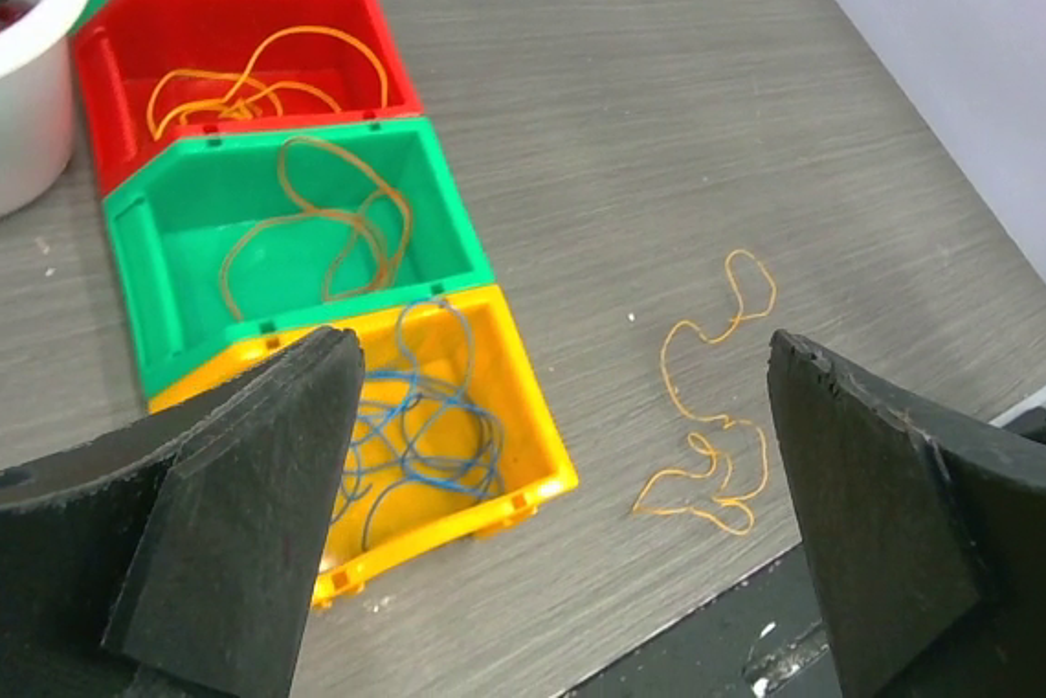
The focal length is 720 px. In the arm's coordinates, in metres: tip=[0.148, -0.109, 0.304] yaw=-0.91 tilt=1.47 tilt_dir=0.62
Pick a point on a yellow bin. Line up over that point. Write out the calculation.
Yellow bin: pixel (538, 482)
Spot straight below the gripper: (383, 553)
Gap right in the image ≈ 0.072 m
Gap up in the image ≈ 0.040 m
Image right, in the arm's axes = (cos(yaw), sin(yaw)) = (cos(-0.91), sin(-0.91)) = (0.614, -0.790)
Image up, in the arm's axes = (-sin(yaw), cos(yaw)) = (0.790, 0.614)
Move = gap right × image right + gap up × image up = 0.072 × (0.614, -0.790) + 0.040 × (0.790, 0.614) = (0.076, -0.032) m
Target = tip + move = (0.148, -0.109) + (0.076, -0.032) = (0.224, -0.141) m
Distance to move = √(0.076² + (-0.032)²) = 0.082 m
Already lined up (within 0.02 m)? 0.082 ≥ 0.02, so no
